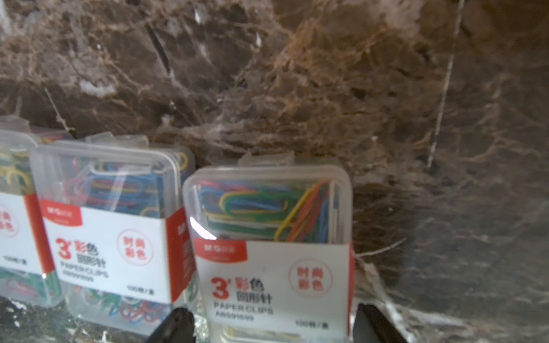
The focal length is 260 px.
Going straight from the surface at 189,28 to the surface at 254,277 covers 0.081 meters.
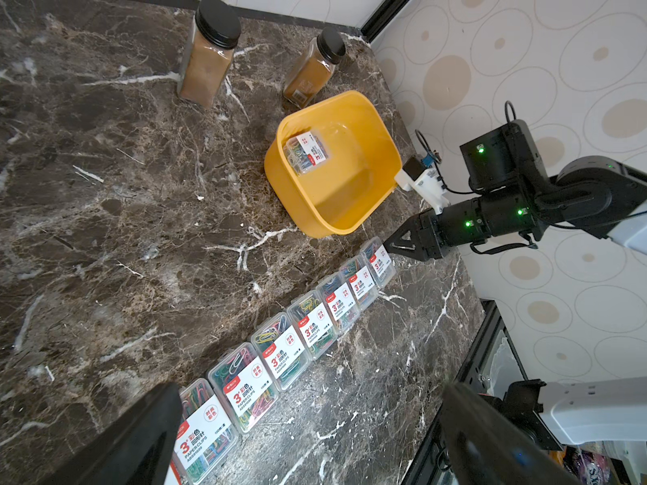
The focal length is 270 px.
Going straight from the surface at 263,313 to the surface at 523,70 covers 0.658 meters.
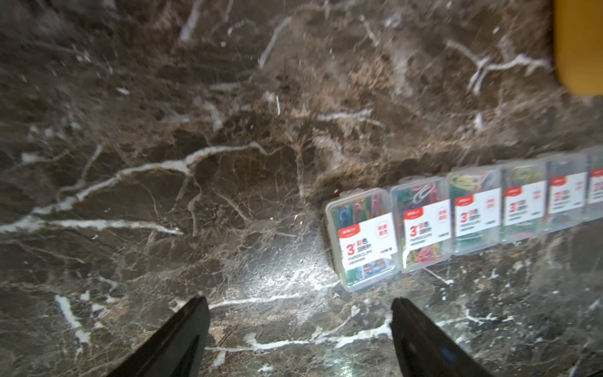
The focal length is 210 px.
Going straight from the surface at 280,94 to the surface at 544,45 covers 0.266 meters.
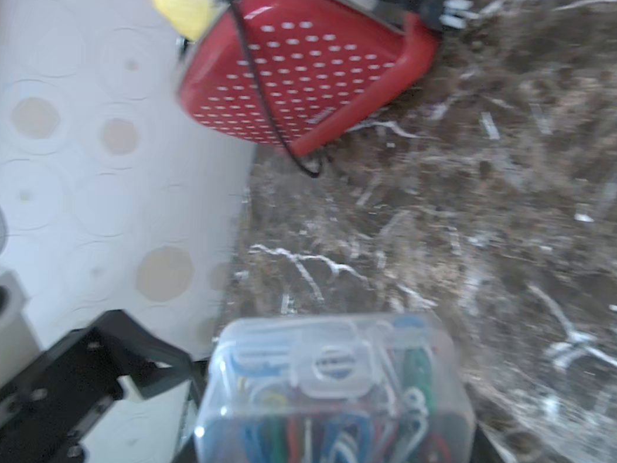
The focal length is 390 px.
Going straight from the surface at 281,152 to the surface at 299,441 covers 0.588 meters.
